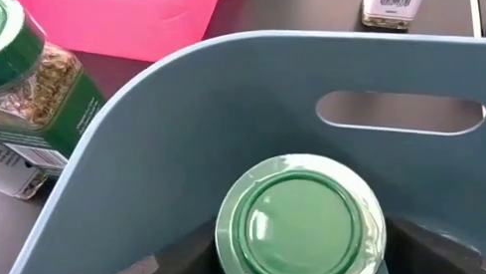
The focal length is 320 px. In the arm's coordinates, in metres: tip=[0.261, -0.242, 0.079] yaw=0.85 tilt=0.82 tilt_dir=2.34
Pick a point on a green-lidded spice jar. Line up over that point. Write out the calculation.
Green-lidded spice jar: at (298, 233)
Going straight down, the gripper lands at: (306, 227)
Gap right in the picture ≈ -0.006 m
Gap up in the picture ≈ -0.010 m
Picture right, in the arm's axes = (cos(yaw), sin(yaw)) = (cos(0.85), sin(0.85)) = (0.660, 0.751)
Picture up, in the arm's axes = (-sin(yaw), cos(yaw)) = (-0.751, 0.660)
Move = gap right × picture right + gap up × picture up = -0.006 × (0.660, 0.751) + (-0.010) × (-0.751, 0.660) = (0.004, -0.011) m
Goal = tip + move = (0.261, -0.242) + (0.004, -0.011) = (0.265, -0.253) m
Length of the move = √(0.004² + (-0.011)²) = 0.012 m
Lined up before moving (within 0.02 m)? 0.012 < 0.02, so yes
